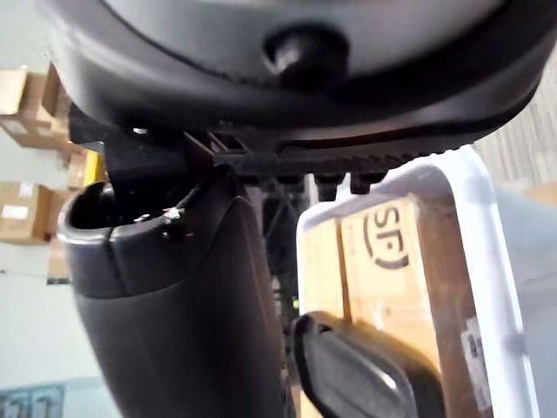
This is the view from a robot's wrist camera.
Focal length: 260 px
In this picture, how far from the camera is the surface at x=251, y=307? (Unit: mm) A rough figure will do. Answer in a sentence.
The camera is 69 millimeters from the surface at x=251, y=307.
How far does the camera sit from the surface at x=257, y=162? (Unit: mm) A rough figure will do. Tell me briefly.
Somewhere near 74 millimeters.
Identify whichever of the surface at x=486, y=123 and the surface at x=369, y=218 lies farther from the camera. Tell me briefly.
Probably the surface at x=369, y=218.
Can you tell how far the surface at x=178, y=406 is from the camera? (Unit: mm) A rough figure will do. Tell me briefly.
Around 60 millimeters.
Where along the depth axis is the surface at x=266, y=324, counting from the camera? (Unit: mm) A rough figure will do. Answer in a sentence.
The surface at x=266, y=324 sits about 75 millimeters away.
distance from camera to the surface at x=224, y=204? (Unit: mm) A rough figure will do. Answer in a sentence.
It's about 63 millimeters away.
